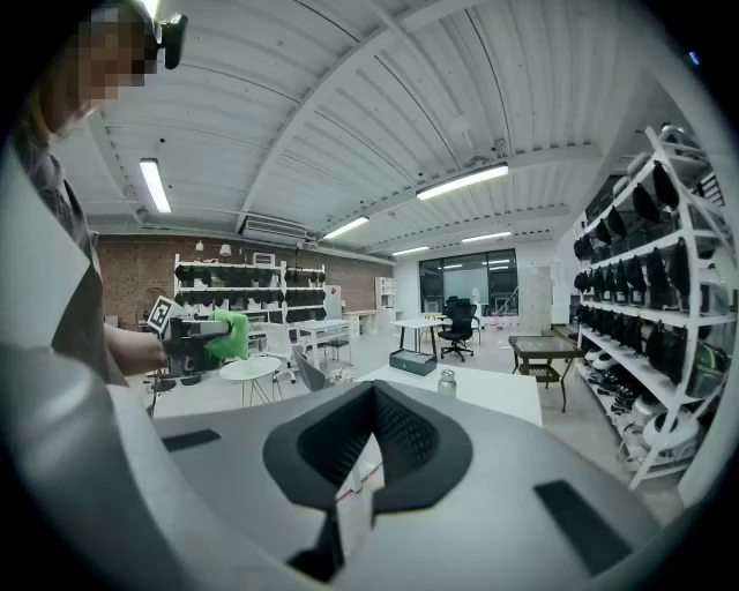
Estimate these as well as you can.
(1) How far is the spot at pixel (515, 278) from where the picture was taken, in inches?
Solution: 169.2
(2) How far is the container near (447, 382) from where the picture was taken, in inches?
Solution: 22.9
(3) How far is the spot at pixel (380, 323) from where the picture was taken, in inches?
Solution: 228.5
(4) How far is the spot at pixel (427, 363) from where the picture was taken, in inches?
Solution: 34.0
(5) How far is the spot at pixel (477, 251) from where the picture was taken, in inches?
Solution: 189.0
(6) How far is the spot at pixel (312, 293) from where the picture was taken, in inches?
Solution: 150.9
